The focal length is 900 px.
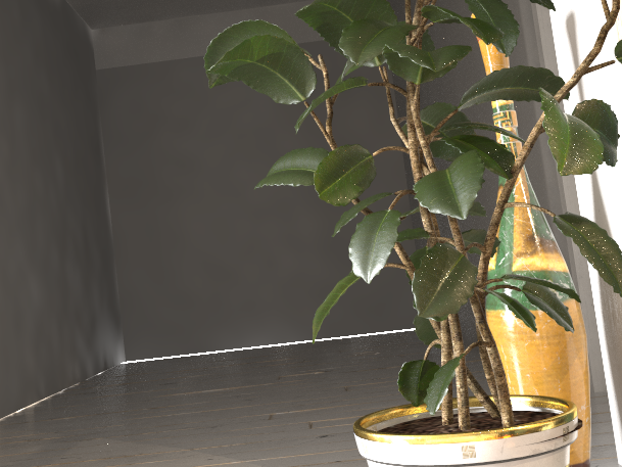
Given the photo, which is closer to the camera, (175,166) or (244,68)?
(244,68)

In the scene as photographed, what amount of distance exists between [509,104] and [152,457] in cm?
175

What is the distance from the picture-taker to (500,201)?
145 centimetres

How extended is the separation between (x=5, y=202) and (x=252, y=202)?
3.12 meters

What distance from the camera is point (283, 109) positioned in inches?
315

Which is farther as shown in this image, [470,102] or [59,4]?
[59,4]

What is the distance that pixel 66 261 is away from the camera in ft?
20.7

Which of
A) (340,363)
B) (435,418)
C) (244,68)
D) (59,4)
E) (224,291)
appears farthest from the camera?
(224,291)

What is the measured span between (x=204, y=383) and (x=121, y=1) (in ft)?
11.9

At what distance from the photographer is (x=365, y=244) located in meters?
1.41

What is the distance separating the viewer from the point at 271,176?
1688 millimetres

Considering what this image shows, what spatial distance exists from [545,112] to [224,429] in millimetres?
2593

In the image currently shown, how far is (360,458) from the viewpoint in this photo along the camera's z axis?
2.70m

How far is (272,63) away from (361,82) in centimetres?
15

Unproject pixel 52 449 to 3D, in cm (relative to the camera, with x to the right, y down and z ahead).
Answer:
(-100, 84, 349)

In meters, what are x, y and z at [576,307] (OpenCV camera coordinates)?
(0.59, 0.16, 2.05)

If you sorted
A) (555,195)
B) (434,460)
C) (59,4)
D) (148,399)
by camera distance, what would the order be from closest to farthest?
(434,460)
(555,195)
(148,399)
(59,4)

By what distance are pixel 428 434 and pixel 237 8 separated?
7.09 m

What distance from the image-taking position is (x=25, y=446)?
3.65 metres

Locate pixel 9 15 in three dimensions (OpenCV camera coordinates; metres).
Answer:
(-1.91, -1.38, 5.58)

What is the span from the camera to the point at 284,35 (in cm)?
172

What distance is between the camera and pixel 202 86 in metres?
8.01

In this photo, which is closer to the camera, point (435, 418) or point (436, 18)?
point (436, 18)
